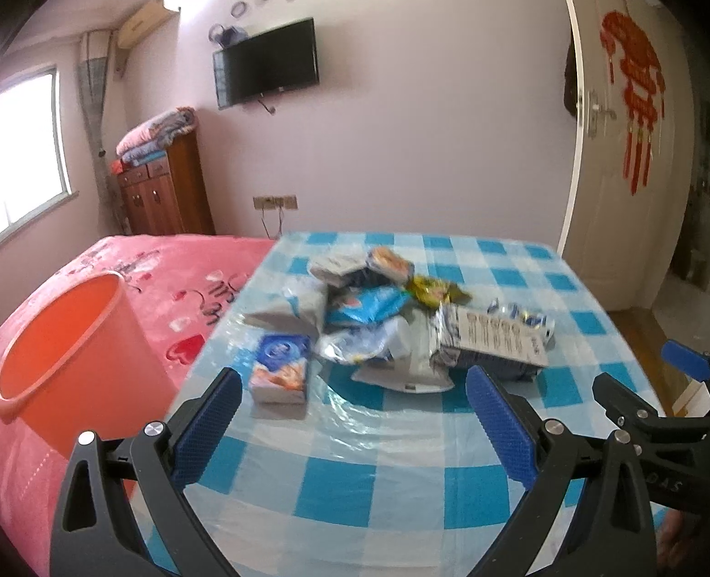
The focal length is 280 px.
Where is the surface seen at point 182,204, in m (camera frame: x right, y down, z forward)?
(-1.241, -0.609, 1.677)

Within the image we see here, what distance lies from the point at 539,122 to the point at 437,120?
0.554 meters

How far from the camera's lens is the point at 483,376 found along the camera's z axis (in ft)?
0.321

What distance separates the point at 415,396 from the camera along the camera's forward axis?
0.251m

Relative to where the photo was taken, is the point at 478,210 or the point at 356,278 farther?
the point at 478,210

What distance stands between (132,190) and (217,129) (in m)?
0.984

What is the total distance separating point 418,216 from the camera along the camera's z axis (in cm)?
152.8

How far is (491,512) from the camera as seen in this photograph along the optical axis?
14.6 centimetres

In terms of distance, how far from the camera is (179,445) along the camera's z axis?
2.38 inches

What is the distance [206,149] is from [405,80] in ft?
4.745

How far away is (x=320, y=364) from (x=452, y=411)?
0.143 m

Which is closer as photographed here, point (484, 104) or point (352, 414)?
point (352, 414)

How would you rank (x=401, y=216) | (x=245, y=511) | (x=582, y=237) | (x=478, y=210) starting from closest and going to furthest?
(x=245, y=511) → (x=582, y=237) → (x=478, y=210) → (x=401, y=216)

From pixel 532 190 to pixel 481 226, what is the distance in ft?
1.223

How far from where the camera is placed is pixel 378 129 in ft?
4.309

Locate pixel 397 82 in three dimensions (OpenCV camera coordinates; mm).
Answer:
(215, -1045, 1133)

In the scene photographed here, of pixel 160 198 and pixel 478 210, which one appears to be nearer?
pixel 478 210

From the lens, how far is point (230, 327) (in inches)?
13.08

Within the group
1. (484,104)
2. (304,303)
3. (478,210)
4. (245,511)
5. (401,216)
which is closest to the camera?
(245,511)

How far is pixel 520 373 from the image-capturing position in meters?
0.241

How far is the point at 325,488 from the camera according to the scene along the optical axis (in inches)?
6.99

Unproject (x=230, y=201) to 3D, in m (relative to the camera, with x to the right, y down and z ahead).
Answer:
(-0.920, -0.644, 1.857)

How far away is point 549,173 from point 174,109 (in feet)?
7.783
